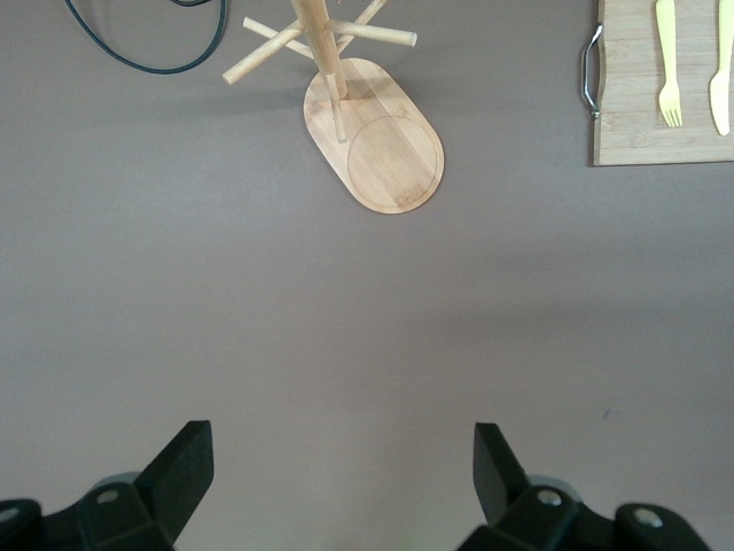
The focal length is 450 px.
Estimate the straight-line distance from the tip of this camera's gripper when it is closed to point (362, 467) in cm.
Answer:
55.1

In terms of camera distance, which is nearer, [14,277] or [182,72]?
[182,72]

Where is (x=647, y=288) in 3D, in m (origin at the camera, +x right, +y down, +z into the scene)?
(0.391, 0.012, 0.624)

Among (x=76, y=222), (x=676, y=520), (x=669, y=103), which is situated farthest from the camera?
(x=76, y=222)

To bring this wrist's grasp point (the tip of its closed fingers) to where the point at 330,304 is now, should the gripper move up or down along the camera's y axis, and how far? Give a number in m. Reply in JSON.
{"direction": "up", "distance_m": 0.028}

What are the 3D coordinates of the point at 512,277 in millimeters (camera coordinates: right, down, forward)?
(199, -5, 624)

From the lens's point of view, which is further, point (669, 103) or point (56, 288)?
point (56, 288)

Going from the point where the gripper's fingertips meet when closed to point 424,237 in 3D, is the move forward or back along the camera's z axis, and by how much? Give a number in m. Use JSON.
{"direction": "forward", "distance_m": 0.453}

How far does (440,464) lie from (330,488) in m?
0.17

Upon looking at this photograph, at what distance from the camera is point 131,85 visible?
1.945 feet

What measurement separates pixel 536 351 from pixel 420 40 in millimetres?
456

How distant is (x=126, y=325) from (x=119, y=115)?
293 millimetres

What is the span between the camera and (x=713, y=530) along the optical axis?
67.6 centimetres

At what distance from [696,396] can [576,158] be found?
392 millimetres

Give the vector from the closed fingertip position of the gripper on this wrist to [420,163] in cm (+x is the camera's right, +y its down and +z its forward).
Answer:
(7.7, -21.9, 43.1)

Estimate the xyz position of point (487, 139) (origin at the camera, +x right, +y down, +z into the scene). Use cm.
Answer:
(15.8, -19.0, 59.7)

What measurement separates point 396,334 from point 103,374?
436mm

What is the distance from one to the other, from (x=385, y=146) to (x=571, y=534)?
548 millimetres

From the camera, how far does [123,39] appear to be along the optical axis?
58.4cm

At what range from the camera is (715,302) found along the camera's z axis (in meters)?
0.63

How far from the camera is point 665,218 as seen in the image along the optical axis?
609 mm

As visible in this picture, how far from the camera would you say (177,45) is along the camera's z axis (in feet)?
1.92

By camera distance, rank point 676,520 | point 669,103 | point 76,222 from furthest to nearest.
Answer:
point 76,222, point 669,103, point 676,520

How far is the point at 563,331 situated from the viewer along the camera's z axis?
634 mm

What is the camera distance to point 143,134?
602mm

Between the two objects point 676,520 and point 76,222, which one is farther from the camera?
point 76,222

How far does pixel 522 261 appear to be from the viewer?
62.1 centimetres
